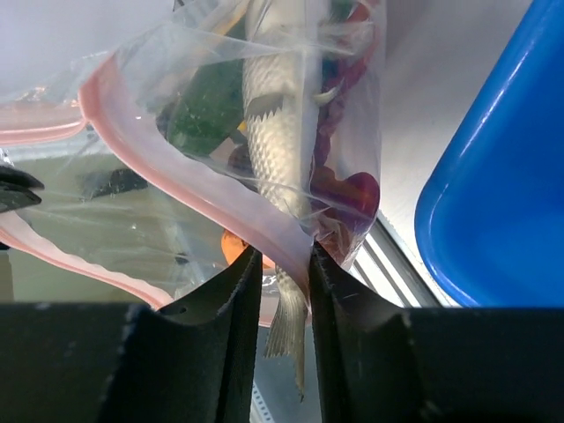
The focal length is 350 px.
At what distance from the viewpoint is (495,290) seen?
7.16 inches

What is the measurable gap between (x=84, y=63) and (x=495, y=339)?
2.434 ft

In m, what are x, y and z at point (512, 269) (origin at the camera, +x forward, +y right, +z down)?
(0.193, 0.131, 0.036)

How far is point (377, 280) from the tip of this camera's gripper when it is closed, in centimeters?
27.5

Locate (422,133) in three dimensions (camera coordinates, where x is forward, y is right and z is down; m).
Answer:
(0.312, 0.126, -0.067)

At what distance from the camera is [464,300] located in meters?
0.18

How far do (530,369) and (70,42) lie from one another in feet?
2.38

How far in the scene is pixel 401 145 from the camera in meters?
0.33

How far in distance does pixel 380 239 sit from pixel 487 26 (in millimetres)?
216

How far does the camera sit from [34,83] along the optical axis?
0.60 m

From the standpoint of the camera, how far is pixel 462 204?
0.664 feet

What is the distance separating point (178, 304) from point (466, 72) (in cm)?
29.0

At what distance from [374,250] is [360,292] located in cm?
31.1

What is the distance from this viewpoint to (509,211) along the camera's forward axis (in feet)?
0.73

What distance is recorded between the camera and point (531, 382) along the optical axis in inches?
1.13

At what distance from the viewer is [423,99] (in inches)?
11.97

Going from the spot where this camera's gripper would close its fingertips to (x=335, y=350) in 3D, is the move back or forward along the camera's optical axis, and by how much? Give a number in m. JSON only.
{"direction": "back", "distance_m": 0.079}

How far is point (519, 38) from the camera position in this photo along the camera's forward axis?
0.13 metres

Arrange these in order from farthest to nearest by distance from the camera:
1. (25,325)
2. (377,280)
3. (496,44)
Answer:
(377,280), (496,44), (25,325)

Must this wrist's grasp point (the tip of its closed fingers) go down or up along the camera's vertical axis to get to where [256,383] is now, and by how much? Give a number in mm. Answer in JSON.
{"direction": "down", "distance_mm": 345}

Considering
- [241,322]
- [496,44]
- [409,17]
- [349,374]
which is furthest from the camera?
[409,17]

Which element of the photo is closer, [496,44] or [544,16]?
[544,16]

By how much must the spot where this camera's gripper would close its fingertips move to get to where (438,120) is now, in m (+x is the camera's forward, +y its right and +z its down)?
(0.147, 0.135, -0.092)

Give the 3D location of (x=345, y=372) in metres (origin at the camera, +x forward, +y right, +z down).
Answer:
(0.060, 0.011, 0.030)

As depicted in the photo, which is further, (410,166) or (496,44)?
(410,166)

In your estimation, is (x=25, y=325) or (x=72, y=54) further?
(x=72, y=54)

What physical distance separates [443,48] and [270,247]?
0.821 feet
